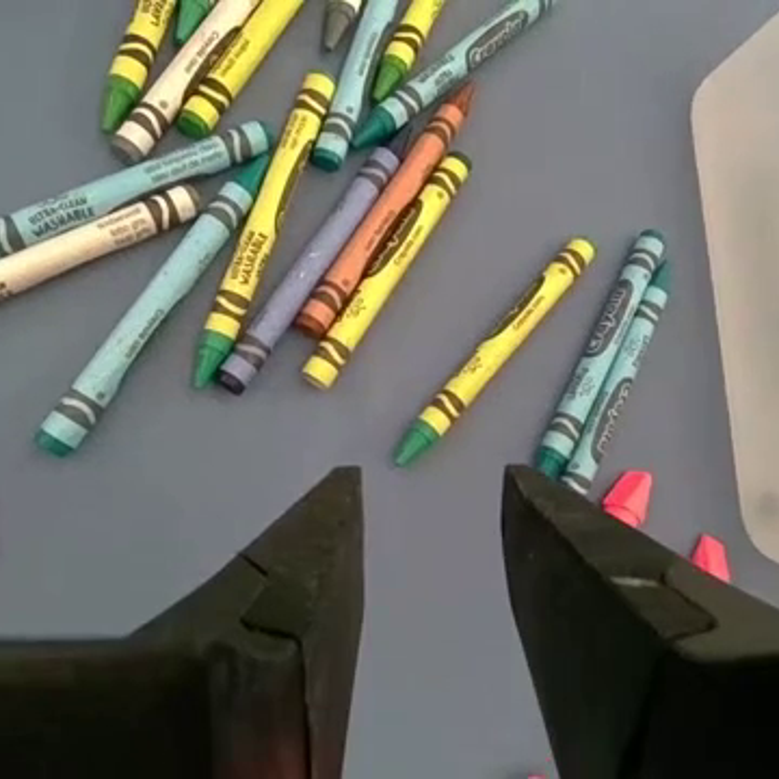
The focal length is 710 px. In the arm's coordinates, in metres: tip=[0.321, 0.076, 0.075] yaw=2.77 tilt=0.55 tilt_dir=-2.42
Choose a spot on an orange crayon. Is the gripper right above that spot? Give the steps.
Orange crayon: pixel (336, 288)
Going straight down, the gripper lands at: (327, 491)
Gap right in the picture ≈ 0.001 m
Gap up in the picture ≈ 0.053 m
Picture right, in the arm's axes = (cos(yaw), sin(yaw)) = (cos(2.77), sin(2.77)) = (-0.932, 0.363)
Picture up, in the arm's axes = (-sin(yaw), cos(yaw)) = (-0.363, -0.932)
Move = gap right × picture right + gap up × picture up = 0.001 × (-0.932, 0.363) + 0.053 × (-0.363, -0.932) = (-0.020, -0.049) m
Goal = tip + move = (0.321, 0.076) + (-0.020, -0.049) = (0.301, 0.027) m
Length of the move = √((-0.020)² + (-0.049)²) = 0.053 m
Lined up (within 0.02 m)? 0.053 ≥ 0.02, so no
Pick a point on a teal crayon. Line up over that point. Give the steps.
Teal crayon: pixel (76, 414)
Going straight down, the gripper lands at: (327, 491)
Gap right in the picture ≈ -0.062 m
Gap up in the picture ≈ 0.018 m
Picture right, in the arm's axes = (cos(yaw), sin(yaw)) = (cos(2.77), sin(2.77)) = (-0.932, 0.363)
Picture up, in the arm's axes = (-sin(yaw), cos(yaw)) = (-0.363, -0.932)
Move = gap right × picture right + gap up × picture up = -0.062 × (-0.932, 0.363) + 0.018 × (-0.363, -0.932) = (0.051, -0.039) m
Goal = tip + move = (0.321, 0.076) + (0.051, -0.039) = (0.372, 0.037) m
Length of the move = √(0.051² + (-0.039)²) = 0.064 m
Lined up before moving (within 0.02 m)? 0.064 ≥ 0.02, so no
